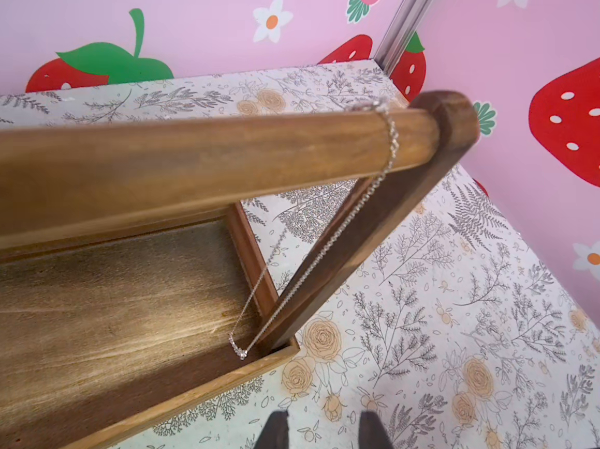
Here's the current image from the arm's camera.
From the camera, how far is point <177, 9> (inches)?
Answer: It's about 15.1 in away.
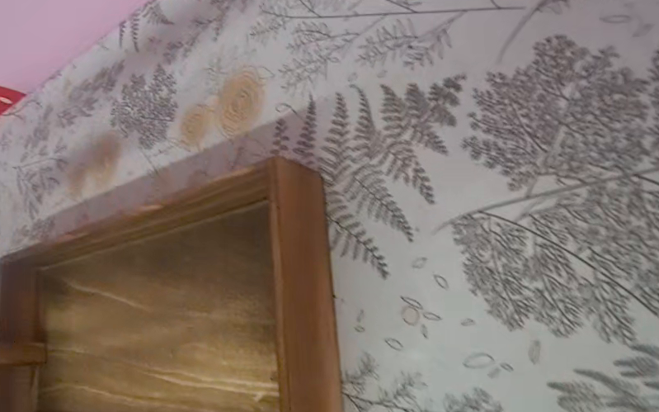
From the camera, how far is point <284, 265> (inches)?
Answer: It's about 9.7 in away.
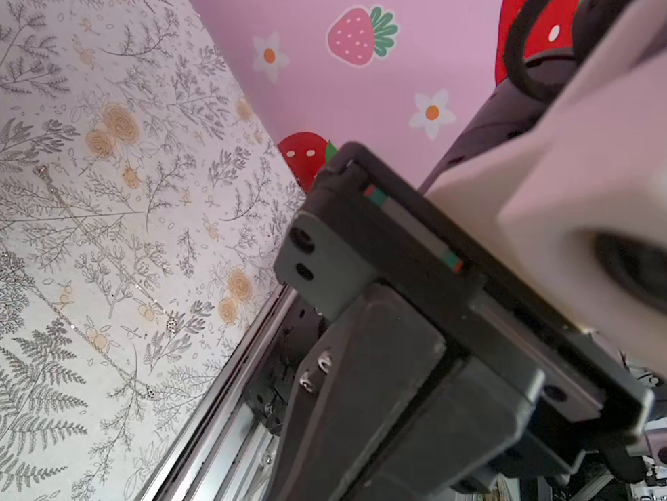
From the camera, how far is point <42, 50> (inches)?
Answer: It's about 16.2 in away.
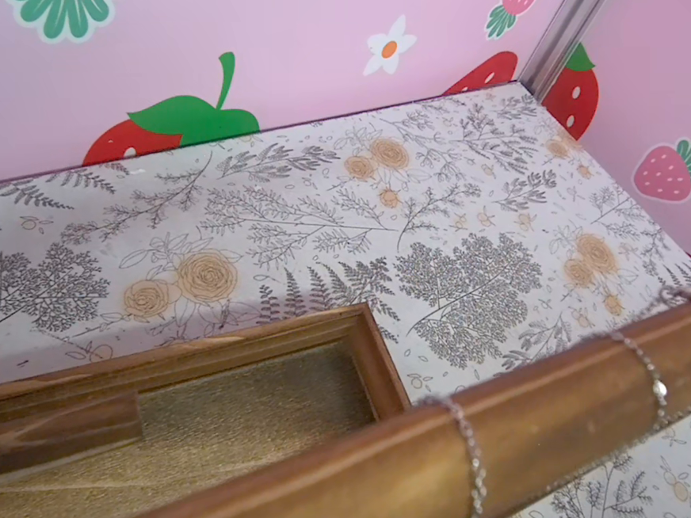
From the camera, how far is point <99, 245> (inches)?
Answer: It's about 14.0 in away.
